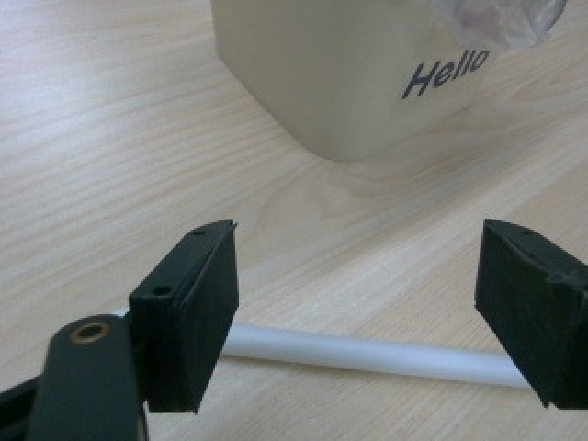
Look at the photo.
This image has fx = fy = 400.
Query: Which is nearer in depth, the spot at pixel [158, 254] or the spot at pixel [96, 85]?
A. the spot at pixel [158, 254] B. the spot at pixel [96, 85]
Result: A.
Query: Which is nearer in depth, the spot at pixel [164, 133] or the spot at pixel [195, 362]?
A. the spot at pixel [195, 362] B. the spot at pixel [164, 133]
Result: A.
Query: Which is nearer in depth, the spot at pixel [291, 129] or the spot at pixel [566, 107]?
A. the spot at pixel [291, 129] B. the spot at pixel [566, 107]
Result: A.
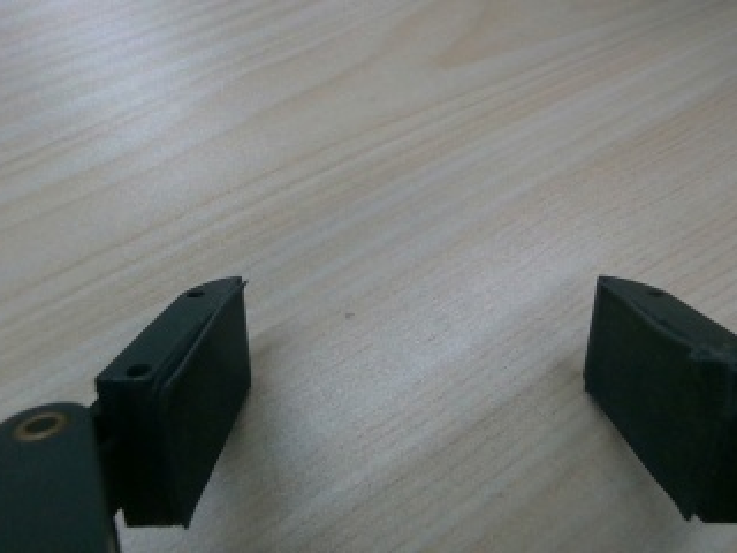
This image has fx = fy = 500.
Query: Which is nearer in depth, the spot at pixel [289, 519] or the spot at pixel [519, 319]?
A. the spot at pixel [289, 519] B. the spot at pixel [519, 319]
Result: A.
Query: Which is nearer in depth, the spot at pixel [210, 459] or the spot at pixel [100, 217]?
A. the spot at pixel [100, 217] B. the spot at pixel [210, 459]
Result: B.
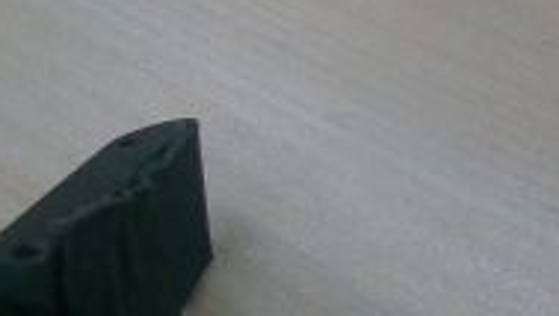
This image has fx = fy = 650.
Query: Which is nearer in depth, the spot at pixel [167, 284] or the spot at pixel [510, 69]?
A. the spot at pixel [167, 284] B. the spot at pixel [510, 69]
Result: A.
